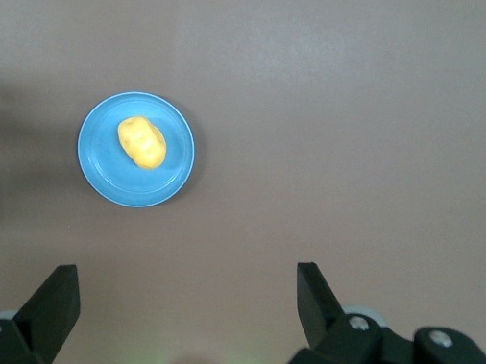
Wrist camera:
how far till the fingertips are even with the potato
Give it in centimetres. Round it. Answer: The approach-axis offset between the TCP and the potato is 44 centimetres.
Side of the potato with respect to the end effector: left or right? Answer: The side of the gripper that the potato is on is the left.
